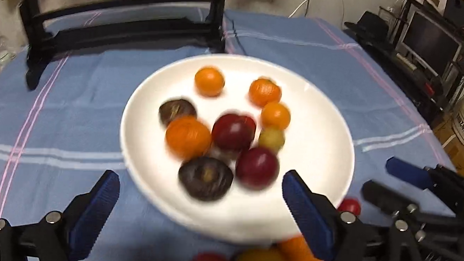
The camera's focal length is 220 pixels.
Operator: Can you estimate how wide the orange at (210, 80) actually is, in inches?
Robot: Approximately 1.5 inches.
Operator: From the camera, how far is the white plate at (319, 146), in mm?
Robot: Depth: 231 millimetres.
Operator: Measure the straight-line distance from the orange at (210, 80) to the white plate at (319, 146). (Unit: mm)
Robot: roughly 158 millimetres
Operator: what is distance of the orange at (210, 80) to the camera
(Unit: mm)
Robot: That's 266 millimetres.
